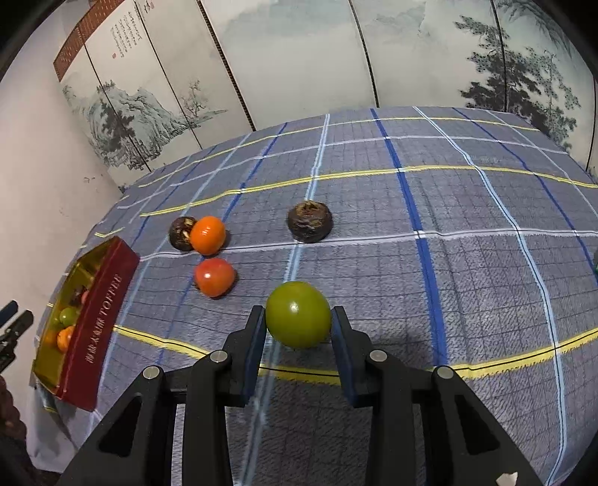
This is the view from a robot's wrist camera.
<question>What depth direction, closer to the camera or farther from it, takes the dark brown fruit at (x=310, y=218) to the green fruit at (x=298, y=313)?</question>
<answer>Closer.</answer>
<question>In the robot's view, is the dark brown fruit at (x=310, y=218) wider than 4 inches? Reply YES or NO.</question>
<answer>NO.</answer>
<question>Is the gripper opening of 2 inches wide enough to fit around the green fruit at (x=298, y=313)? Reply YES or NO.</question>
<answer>YES.</answer>
